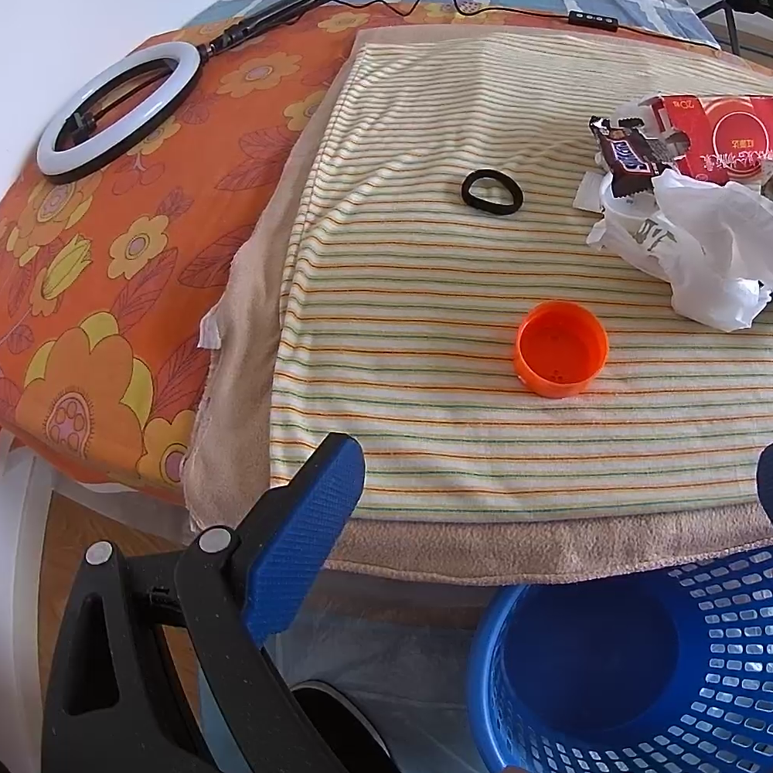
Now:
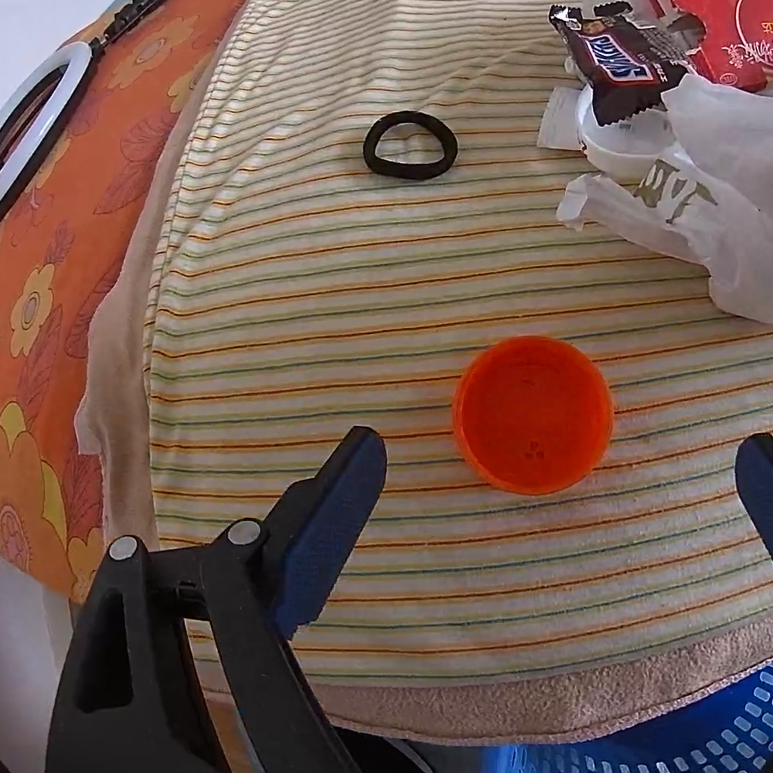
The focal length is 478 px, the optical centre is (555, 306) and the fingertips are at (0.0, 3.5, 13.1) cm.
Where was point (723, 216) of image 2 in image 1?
[678, 246]
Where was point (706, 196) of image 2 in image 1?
[671, 237]
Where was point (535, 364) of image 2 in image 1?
[566, 321]
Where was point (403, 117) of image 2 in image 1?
[487, 173]
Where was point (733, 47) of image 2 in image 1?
[708, 156]
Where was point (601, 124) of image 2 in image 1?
[615, 196]
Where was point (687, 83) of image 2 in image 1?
[666, 173]
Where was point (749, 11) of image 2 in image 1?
[724, 131]
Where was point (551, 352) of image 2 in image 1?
[577, 313]
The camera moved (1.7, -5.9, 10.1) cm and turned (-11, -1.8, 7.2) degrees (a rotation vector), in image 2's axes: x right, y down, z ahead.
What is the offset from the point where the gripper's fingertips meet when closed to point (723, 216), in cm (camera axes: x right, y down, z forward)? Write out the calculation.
In image 1: (678, 246)
Lens distortion: small
With the camera's turn undone = (678, 246) rotated by (11, 1.8, -7.2) degrees = (685, 131)
Parallax in y = 131 - 216 = -85 px
Pixels from centre = 131 - 306 = -175 px
Depth = (focal length · move down - pixels from centre · move ahead) / parallax = (478 · (-5.9) - (-175) · 10.1) / (-85) = (-2820.2 - (-1767.5)) / (-85) = -1052.7 / (-85) = 12.4 cm
Right of the camera ≈ 4.6 cm
Down from the camera ≈ -2.5 cm
Offset = (right, down, depth) - fingertips = (4.6, -2.5, 12.4) - (0.0, 3.5, 13.1) = (4.6, -6.0, -0.7) cm
Between the fingers? no
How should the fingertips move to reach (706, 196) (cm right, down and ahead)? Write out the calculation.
In image 1: (671, 237)
Lens distortion: small
With the camera's turn undone = (671, 237) rotated by (11, 1.8, -7.2) degrees = (677, 122)
Parallax in y = 122 - 196 = -74 px
Pixels from centre = 122 - 306 = -184 px
Depth = (focal length · move down - pixels from centre · move ahead) / parallax = (478 · (-5.9) - (-184) · 10.1) / (-74) = (-2820.2 - (-1858.4)) / (-74) = -961.8 / (-74) = 13.0 cm
Right of the camera ≈ 4.3 cm
Down from the camera ≈ -3.1 cm
Offset = (right, down, depth) - fingertips = (4.3, -3.1, 13.0) - (0.0, 3.5, 13.1) = (4.3, -6.6, -0.1) cm
Between the fingers? no
